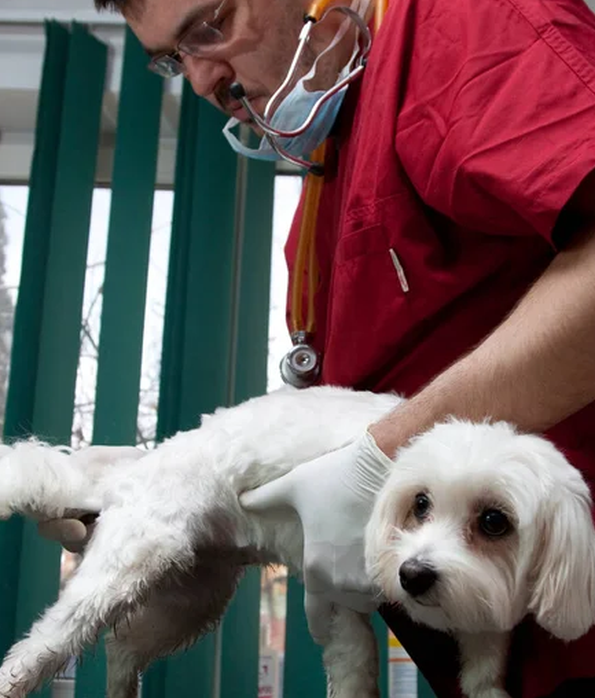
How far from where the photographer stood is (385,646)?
1.90m

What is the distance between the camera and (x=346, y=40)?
1.21 m

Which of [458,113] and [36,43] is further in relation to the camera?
[36,43]

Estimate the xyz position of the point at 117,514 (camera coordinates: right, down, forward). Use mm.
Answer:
(-220, 202, 1004)

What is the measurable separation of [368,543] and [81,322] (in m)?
1.36

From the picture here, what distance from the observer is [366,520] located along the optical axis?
3.05 ft

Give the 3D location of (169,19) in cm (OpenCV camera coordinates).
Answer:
(-19, -48, 121)

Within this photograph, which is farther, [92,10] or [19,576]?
[92,10]

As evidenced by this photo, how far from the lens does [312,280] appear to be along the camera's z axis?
4.05ft

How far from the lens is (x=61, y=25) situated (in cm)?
226

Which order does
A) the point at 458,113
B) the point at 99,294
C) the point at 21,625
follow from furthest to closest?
the point at 99,294
the point at 21,625
the point at 458,113

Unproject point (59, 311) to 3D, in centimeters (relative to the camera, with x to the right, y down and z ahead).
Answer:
(-59, -9, 204)

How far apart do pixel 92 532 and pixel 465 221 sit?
25.6 inches

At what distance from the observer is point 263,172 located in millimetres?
2202

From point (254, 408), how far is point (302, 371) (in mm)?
147

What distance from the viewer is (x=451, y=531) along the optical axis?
32.2 inches

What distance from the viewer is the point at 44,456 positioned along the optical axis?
110 cm

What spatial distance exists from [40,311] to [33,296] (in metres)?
0.04

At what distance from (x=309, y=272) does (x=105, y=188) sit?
1347 mm

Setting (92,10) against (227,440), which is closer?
(227,440)

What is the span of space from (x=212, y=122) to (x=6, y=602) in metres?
1.29

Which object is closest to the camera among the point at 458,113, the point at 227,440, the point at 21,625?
the point at 458,113

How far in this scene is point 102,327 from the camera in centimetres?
202
